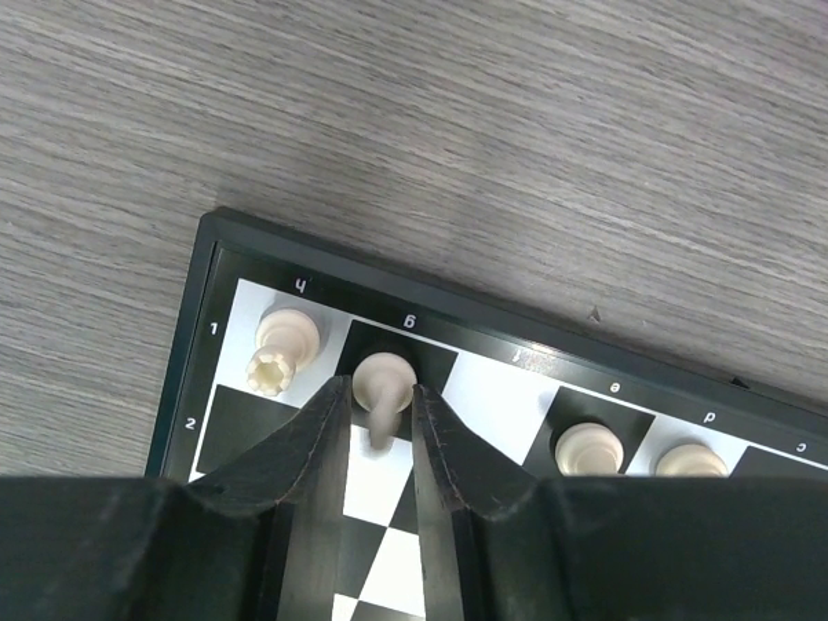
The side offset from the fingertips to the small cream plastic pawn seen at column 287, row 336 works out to 0.024 m to the left.
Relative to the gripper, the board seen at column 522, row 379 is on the right.
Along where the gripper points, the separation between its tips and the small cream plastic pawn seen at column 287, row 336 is 0.007 m.
